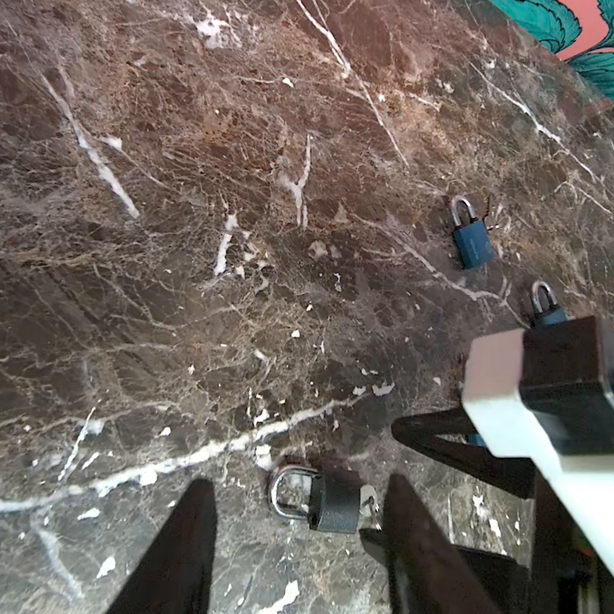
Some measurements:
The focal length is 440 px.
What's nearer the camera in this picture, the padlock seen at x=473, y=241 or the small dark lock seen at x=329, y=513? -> The small dark lock.
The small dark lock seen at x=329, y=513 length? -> 5.4 cm.
